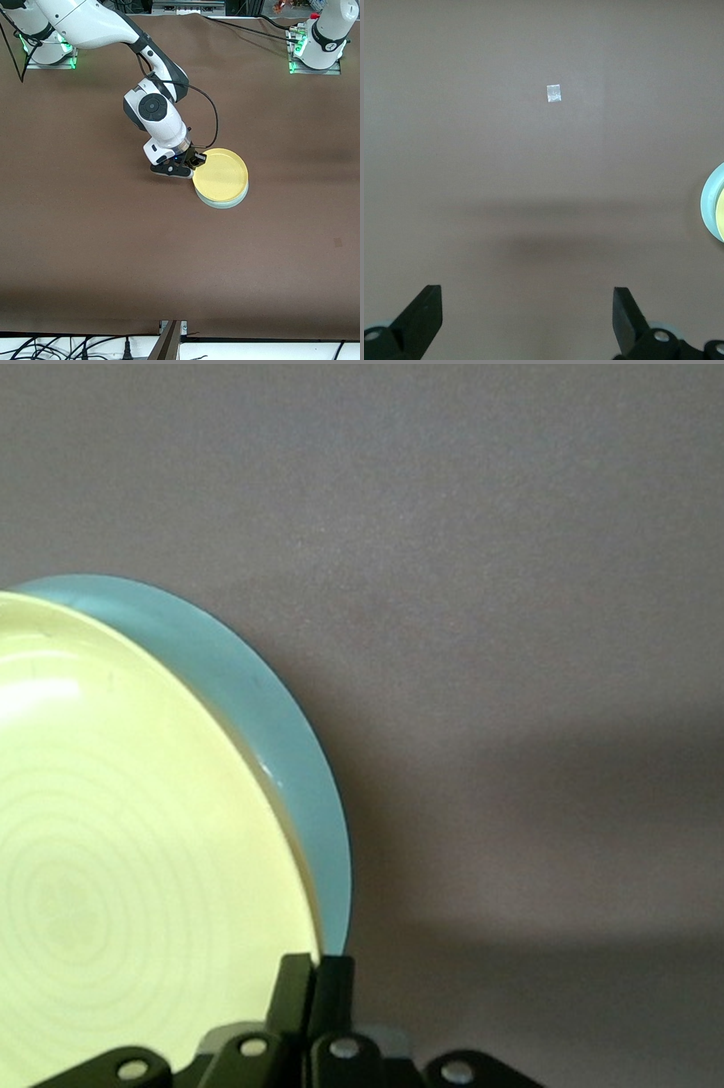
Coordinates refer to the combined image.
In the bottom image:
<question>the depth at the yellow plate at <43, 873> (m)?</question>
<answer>About 0.215 metres.</answer>
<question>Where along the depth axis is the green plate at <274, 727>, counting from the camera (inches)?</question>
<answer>About 7.7 inches.</answer>
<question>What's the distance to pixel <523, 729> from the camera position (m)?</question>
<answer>Looks like 0.184 metres.</answer>
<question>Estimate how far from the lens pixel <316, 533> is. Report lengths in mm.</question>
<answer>It's 196 millimetres away.</answer>
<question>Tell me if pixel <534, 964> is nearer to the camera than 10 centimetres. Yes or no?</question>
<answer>no</answer>
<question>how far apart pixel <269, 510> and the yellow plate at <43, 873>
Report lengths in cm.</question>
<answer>Looks like 13.2 centimetres.</answer>
